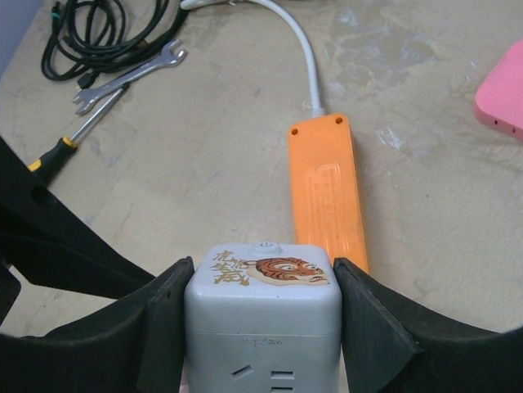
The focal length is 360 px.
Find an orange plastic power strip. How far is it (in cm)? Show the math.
Position in the image: (328, 221)
Edges: (292, 200), (357, 192)
Apparent span = √((357 - 292)² + (200 - 192)²) = 65 px
True span ≈ 4.9 cm
Depth = focal length · true span / apparent span = 360 · 4.9 / 65 = 27.1 cm
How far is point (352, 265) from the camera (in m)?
0.132
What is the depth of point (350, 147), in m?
0.261
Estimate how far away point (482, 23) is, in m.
0.280
